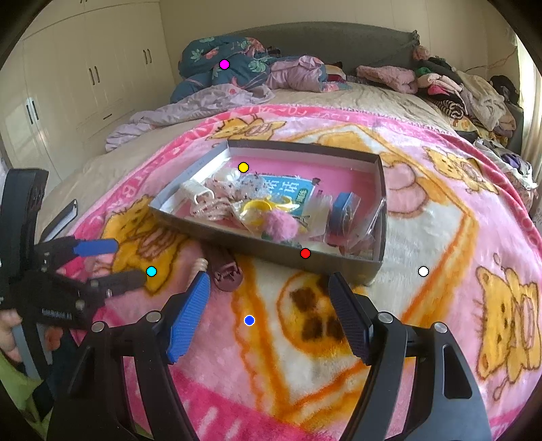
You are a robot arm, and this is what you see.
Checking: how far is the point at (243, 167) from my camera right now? 38.0 centimetres
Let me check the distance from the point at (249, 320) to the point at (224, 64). 138.3 centimetres
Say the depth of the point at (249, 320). 18.2 centimetres
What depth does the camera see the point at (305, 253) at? 18.7 centimetres
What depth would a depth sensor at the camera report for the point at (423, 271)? 18.2 centimetres
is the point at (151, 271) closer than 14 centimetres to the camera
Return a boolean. False
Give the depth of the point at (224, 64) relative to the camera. 100.4 centimetres
